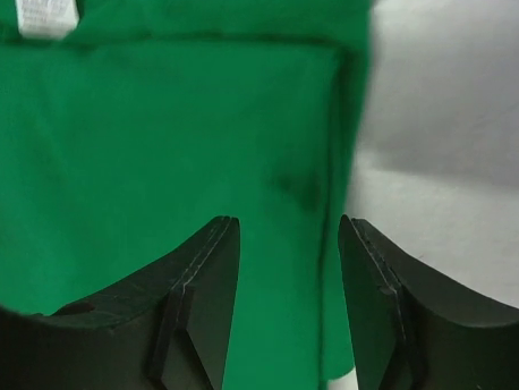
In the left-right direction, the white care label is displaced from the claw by 0.101 m left.
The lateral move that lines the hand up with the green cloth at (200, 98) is 0.032 m left.
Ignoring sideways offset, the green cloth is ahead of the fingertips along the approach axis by 0.048 m.
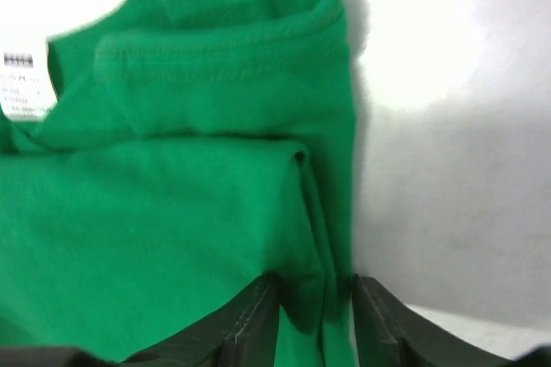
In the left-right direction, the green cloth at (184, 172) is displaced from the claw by 0.041 m left.
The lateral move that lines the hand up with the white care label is 0.108 m left.
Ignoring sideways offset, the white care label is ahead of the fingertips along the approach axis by 0.054 m.
